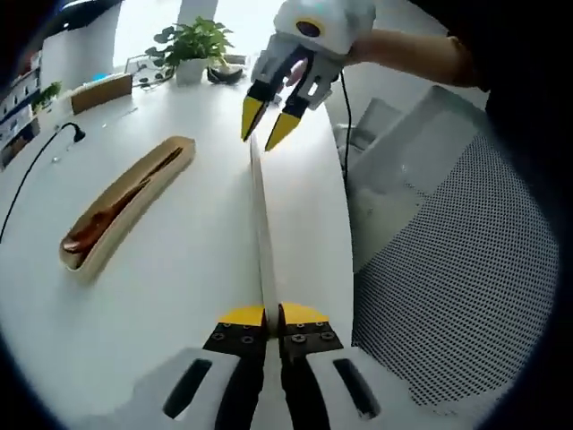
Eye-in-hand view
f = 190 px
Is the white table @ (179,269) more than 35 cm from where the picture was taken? no
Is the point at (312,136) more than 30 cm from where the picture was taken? yes
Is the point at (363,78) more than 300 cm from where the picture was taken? no
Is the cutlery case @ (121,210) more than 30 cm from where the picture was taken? no
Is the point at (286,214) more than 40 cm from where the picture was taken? no
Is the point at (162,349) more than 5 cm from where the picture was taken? yes
